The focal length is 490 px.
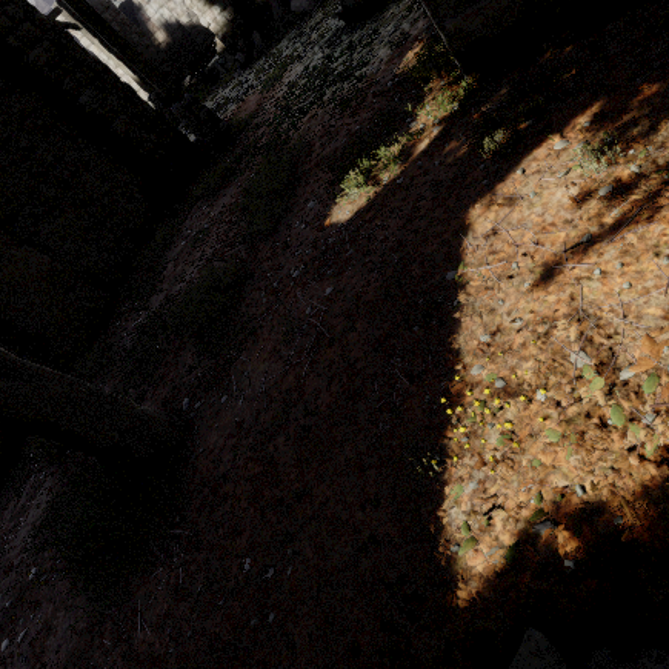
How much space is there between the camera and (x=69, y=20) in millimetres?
16831

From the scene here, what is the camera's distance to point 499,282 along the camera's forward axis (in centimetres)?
332

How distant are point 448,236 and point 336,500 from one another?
227cm

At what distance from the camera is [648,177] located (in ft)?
9.74

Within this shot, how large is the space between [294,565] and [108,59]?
21100 mm

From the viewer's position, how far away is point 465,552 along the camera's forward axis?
2493 mm

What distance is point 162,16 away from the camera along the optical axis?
22.5 metres

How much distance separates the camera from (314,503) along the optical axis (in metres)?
3.40

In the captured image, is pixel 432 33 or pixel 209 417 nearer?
pixel 209 417

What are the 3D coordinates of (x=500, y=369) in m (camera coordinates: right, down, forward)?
(1.03, 0.22, 2.95)

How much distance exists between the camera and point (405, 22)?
8.06 meters

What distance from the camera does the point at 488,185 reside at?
158 inches

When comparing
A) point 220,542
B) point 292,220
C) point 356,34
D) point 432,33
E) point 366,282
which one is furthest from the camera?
point 356,34

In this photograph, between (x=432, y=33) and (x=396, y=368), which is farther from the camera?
(x=432, y=33)

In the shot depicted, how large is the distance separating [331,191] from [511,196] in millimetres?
2857

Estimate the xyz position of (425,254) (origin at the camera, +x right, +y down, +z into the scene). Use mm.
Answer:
(782, -680, 4119)

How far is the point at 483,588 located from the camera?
2.34m

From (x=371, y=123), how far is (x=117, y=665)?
20.6 feet

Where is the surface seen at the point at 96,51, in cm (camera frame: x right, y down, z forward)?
(-866, -1038, 1869)

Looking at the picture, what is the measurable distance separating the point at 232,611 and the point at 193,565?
69 centimetres

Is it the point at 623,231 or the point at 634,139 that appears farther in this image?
the point at 634,139

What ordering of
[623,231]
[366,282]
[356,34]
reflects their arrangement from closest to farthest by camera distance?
[623,231], [366,282], [356,34]

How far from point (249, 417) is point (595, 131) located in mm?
3697
